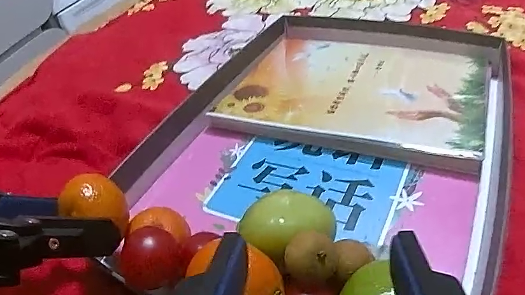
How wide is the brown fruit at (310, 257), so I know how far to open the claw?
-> 23 millimetres
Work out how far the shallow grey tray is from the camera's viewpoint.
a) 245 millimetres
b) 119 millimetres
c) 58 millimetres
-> a
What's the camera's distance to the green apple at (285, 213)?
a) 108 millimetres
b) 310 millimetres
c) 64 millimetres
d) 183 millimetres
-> d
